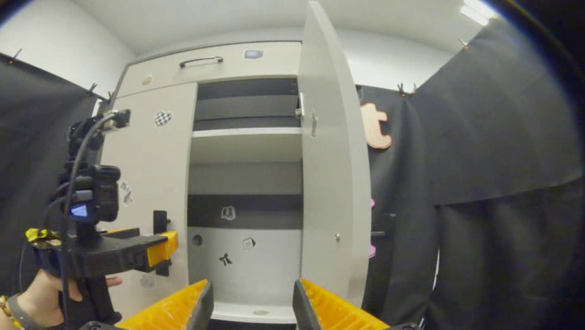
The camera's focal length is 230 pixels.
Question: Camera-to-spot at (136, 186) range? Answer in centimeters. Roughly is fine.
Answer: Estimated at 17 cm.

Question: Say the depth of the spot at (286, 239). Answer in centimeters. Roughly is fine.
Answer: Estimated at 30 cm.

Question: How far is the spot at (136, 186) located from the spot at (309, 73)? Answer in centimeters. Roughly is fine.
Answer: Approximately 19 cm.

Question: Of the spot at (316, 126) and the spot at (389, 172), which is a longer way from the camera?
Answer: Farther: the spot at (389, 172)

